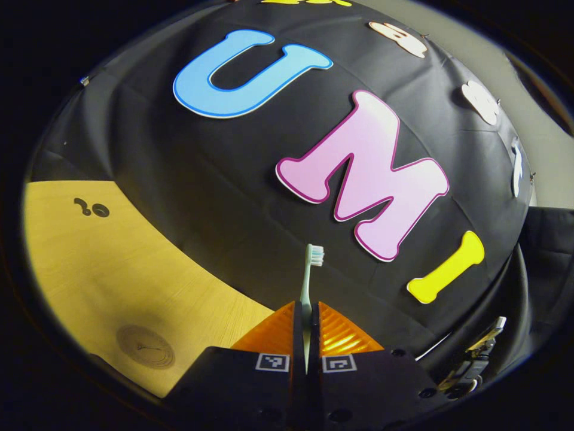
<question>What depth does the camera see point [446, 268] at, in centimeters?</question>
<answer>40.4 cm</answer>
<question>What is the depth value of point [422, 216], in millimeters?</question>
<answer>381 mm</answer>
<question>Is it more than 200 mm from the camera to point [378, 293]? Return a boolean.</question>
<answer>True</answer>
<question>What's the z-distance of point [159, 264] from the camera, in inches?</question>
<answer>14.2 in</answer>
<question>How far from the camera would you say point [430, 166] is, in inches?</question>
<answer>13.8 in</answer>
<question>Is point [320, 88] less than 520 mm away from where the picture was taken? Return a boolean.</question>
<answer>True</answer>
